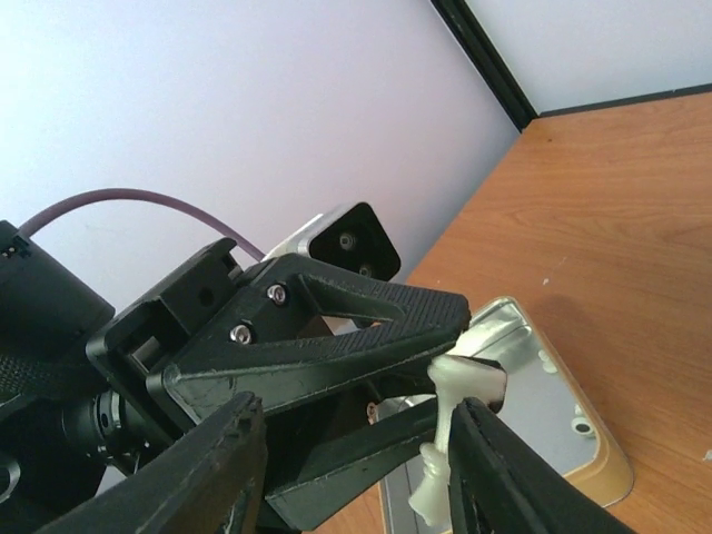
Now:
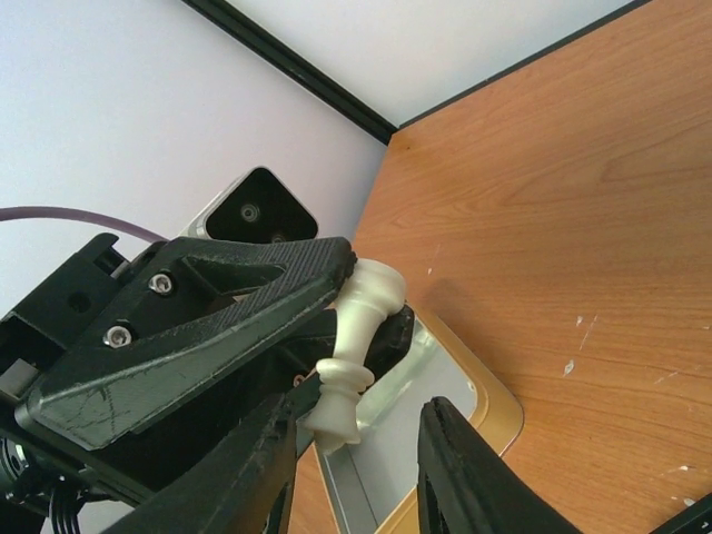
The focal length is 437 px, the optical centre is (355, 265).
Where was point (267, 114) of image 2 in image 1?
[411, 57]
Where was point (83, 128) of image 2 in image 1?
[230, 16]
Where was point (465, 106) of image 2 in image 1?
[639, 113]
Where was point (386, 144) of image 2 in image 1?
[520, 127]
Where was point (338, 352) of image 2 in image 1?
moved
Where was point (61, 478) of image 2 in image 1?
moved
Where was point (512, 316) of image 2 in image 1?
[645, 367]
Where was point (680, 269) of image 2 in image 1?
out of view
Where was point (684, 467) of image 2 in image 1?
out of view
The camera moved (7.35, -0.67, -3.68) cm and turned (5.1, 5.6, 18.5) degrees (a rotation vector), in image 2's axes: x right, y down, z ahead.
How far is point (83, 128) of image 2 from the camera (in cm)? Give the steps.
Match in image 1: (230, 16)
Lens distortion: small
Without the rotation = (230, 16) rotated by (-5.1, -5.6, -18.5) degrees = (122, 114)
Shift in x = 122 − 83 = 39 px
Pixels from centre = 122 − 355 = -233 px
Depth = (focal length × move right − pixels from centre × move ahead) ÷ shift = (437 × 7.35 − (-233) × (-3.68)) ÷ 39 = (3211.95 − 857.44) ÷ 39 = 2354.51 ÷ 39 = 60.4 cm
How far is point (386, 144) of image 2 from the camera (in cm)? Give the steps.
Match in image 1: (520, 127)
Lens distortion: small
Without the rotation = (520, 127) rotated by (-5.1, -5.6, -18.5) degrees = (427, 135)
Shift in x = 427 − 386 = 41 px
Pixels from centre = 427 − 355 = 72 px
Depth = (focal length × move right − pixels from centre × move ahead) ÷ shift = (437 × 7.35 − 72 × (-3.68)) ÷ 41 = (3211.95 − (-264.96)) ÷ 41 = 3476.91 ÷ 41 = 84.8 cm
